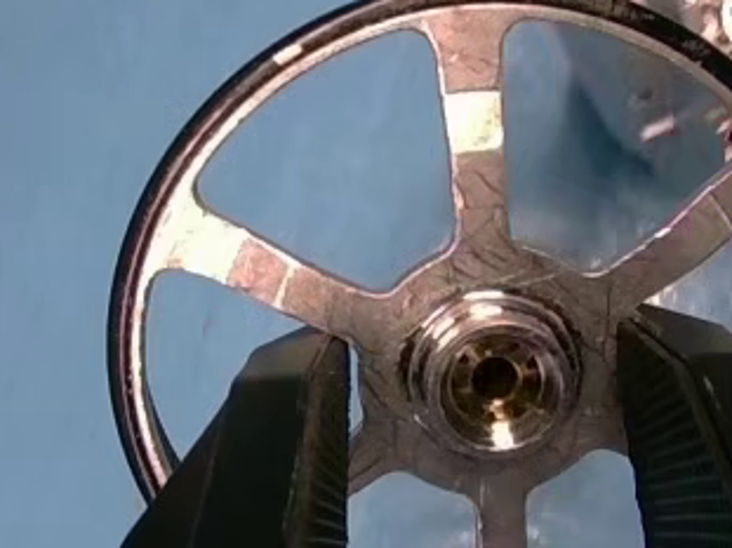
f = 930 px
**Camera-to-hub seen at <497, 375> range (centimeters)? Number only.**
10.3

**Measure how far the spot at <530, 353> and the hub seen at <497, 375> are from each other. (in centimeters) Number only.**
0.4

**Please report the distance between the lens and the spot at <516, 330>. (in centimeters) Number only.**
10.1

**Please compute the straight-line distance between the spot at <408, 332> and the spot at <556, 278>. (in centimeters) Number only.**
1.7

**Please report the distance between the lens and the spot at <556, 278>. (in centimeters) Number only.**
10.1

**How far away from the viewer does the spot at <396, 22> sit (centimeters)? Number only.**
9.8

**Estimate the camera's range to the spot at <502, 283>. (in centimeters) Number only.**
10.2

